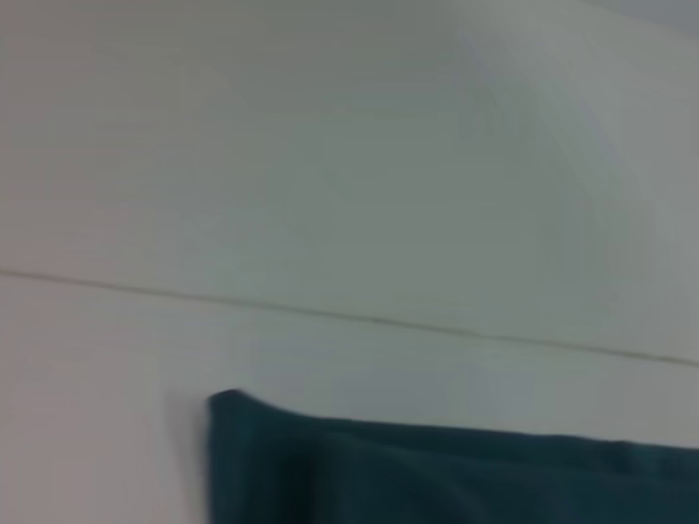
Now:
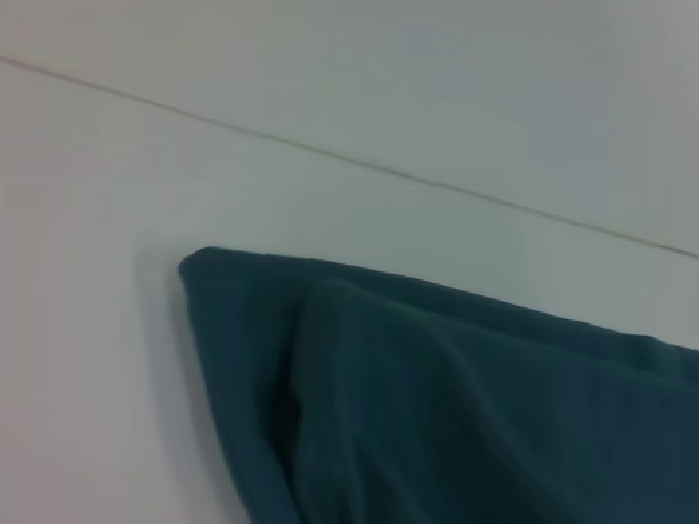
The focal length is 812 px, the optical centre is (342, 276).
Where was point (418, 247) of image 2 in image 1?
[404, 391]
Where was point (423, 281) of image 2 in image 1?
[413, 423]
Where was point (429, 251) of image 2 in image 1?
[414, 393]
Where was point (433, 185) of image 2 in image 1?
[407, 330]
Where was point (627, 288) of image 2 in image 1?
[595, 397]
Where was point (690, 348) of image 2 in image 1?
[661, 445]
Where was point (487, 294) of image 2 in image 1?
[472, 425]
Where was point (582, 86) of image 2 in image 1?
[520, 215]
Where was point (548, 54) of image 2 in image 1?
[486, 191]
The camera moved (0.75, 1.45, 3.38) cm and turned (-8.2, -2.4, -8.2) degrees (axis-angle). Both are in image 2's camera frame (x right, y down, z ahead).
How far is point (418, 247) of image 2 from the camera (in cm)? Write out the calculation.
Same point in image 1: (404, 391)
Lens distortion: small
Corrected for the turn = (404, 391) rotated by (8.2, 2.4, 8.2) degrees = (429, 285)
Disparity in y = 285 − 247 = 38 px
Pixels from centre = 285 − 276 = 9 px
Depth = (focal length × move down − pixels from centre × move ahead) ÷ disparity = (812 × 1.45 − 9 × 3.38) ÷ 38 = (1177.4 − 30.42) ÷ 38 = 1146.98 ÷ 38 = 30.2 cm
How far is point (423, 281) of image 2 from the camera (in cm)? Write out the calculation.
Same point in image 1: (413, 423)
Lens distortion: small
Corrected for the turn = (413, 423) rotated by (8.2, 2.4, 8.2) degrees = (433, 317)
Disparity in y = 317 − 281 = 36 px
Pixels from centre = 317 − 276 = 41 px
Depth = (focal length × move down − pixels from centre × move ahead) ÷ disparity = (812 × 1.45 − 41 × 3.38) ÷ 36 = (1177.4 − 138.58) ÷ 36 = 1038.82 ÷ 36 = 28.9 cm
